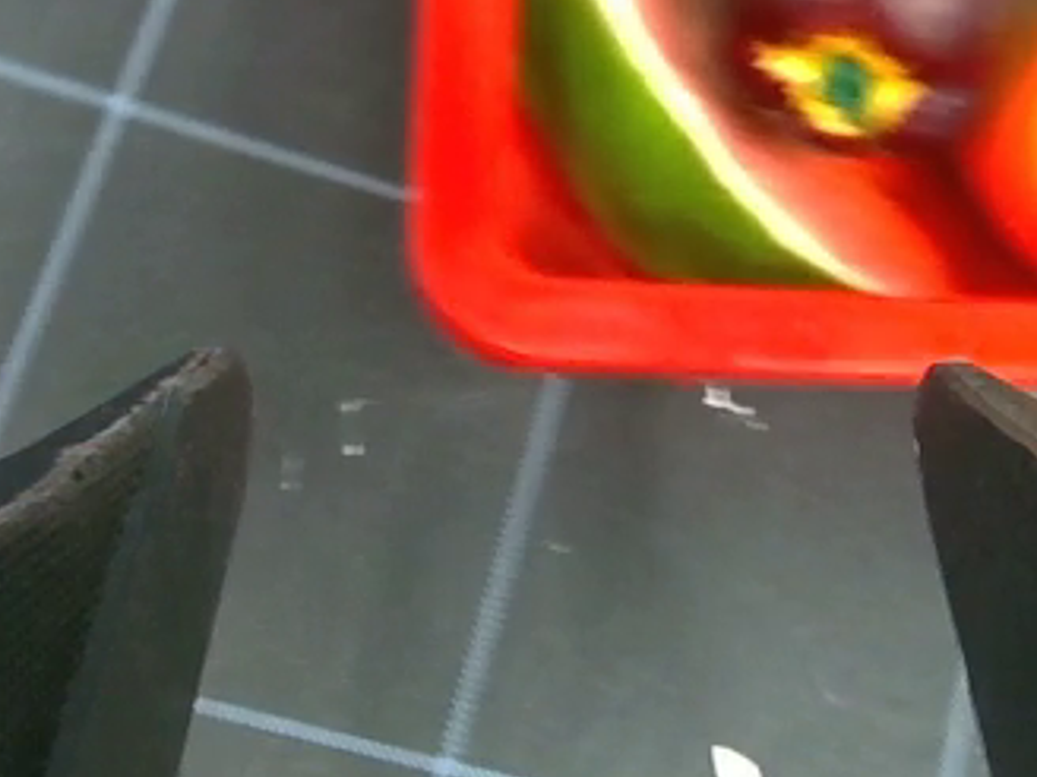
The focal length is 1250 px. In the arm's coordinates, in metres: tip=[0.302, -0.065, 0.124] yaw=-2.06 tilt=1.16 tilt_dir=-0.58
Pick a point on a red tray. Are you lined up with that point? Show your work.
Red tray: pixel (513, 263)
Spot straight below the gripper: (476, 481)
Gap right in the image: about -0.004 m
Gap up in the image: about 0.025 m
Image right, in the arm's axes = (cos(yaw), sin(yaw)) = (cos(-2.06), sin(-2.06)) = (-0.470, -0.883)
Image up, in the arm's axes = (-sin(yaw), cos(yaw)) = (0.883, -0.470)
Move = gap right * image right + gap up * image up = -0.004 * (-0.470, -0.883) + 0.025 * (0.883, -0.470) = (0.024, -0.008) m
New position = tip + move = (0.302, -0.065) + (0.024, -0.008) = (0.326, -0.073) m
Length of the move = sqrt(0.024^2 + (-0.008)^2) = 0.025 m
Lined up (within 0.02 m)? 0.025 >= 0.02, so no
